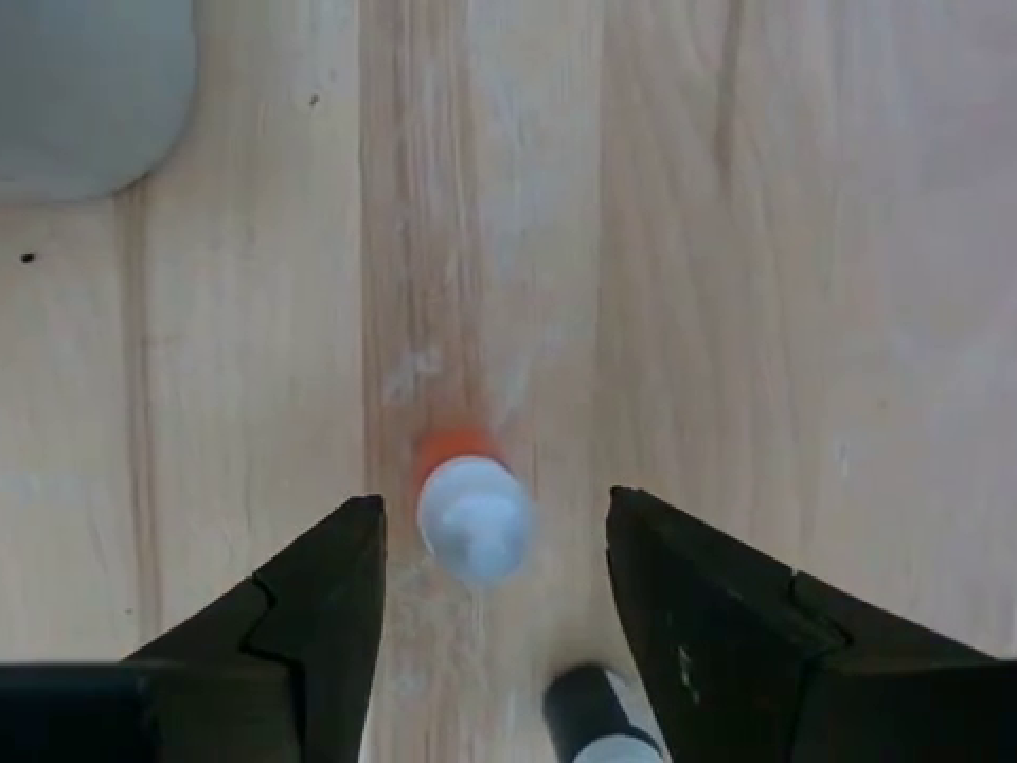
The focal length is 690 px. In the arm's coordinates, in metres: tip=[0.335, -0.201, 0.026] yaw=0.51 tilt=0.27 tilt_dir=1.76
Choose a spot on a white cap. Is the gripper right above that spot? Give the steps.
White cap: at (475, 520)
Spot straight below the gripper: (490, 508)
Gap right in the picture ≈ -0.004 m
Gap up in the picture ≈ 0.000 m
Picture right, in the arm's axes = (cos(yaw), sin(yaw)) = (cos(0.51), sin(0.51)) = (0.873, 0.488)
Picture up, in the arm's axes = (-sin(yaw), cos(yaw)) = (-0.488, 0.873)
Move = gap right × picture right + gap up × picture up = -0.004 × (0.873, 0.488) + 0.000 × (-0.488, 0.873) = (-0.003, -0.002) m
Target = tip + move = (0.335, -0.201) + (-0.003, -0.002) = (0.332, -0.203) m
Distance to move = √((-0.003)² + (-0.002)²) = 0.004 m
Lined up (within 0.02 m)? 0.004 < 0.02, so yes
